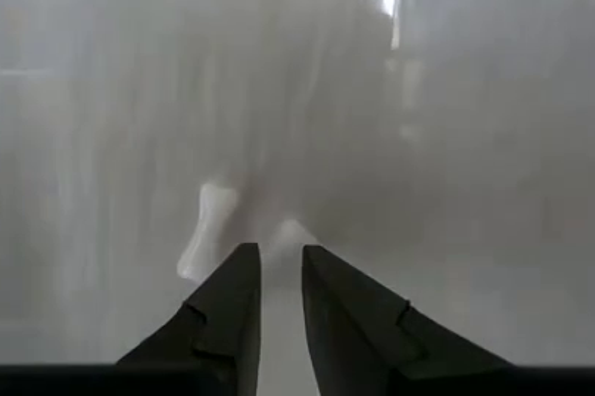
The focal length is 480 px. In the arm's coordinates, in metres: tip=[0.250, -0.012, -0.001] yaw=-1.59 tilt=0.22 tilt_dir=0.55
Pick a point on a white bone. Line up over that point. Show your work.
White bone: at (203, 231)
Where the gripper would land: (283, 256)
Offset right in the image ≈ -0.019 m
Offset up in the image ≈ 0.006 m
Image right, in the arm's axes = (cos(yaw), sin(yaw)) = (cos(-1.59), sin(-1.59)) = (-0.019, -1.000)
Image up, in the arm's axes = (-sin(yaw), cos(yaw)) = (1.000, -0.019)
Move = offset right × image right + offset up × image up = -0.019 × (-0.019, -1.000) + 0.006 × (1.000, -0.019) = (0.006, 0.019) m
Goal = tip + move = (0.250, -0.012) + (0.006, 0.019) = (0.256, 0.007) m
Length of the move = √(0.006² + 0.019²) = 0.01992 m
Lined up before moving (within 0.02 m)? 0.01992 < 0.02, so yes
